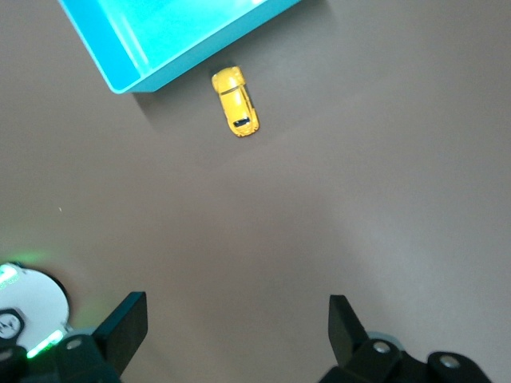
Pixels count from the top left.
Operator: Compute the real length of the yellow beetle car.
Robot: around 104 mm
